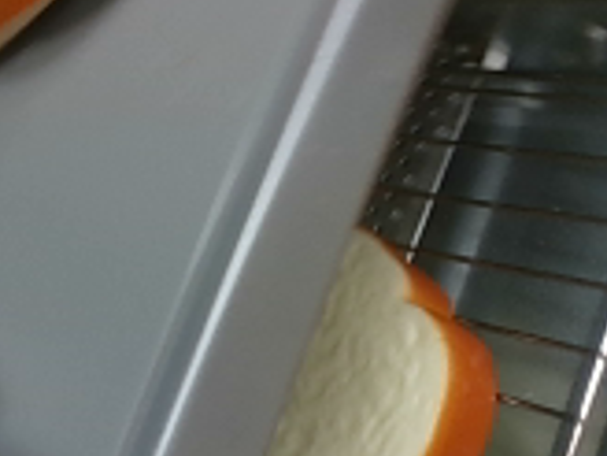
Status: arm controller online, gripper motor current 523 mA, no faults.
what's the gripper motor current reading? The gripper motor current is 523 mA.
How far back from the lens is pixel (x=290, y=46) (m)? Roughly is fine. around 0.24 m
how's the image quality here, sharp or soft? It's soft and a bit blurry, with little fine detail.
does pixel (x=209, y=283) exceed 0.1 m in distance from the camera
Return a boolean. true
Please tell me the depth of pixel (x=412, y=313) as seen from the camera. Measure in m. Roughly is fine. around 0.31 m
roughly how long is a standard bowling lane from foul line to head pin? 60 feet, about 18.3 m
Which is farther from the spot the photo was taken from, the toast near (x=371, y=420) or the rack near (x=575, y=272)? the rack
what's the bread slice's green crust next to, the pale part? The crust is orange, not green.
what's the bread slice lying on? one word Rack
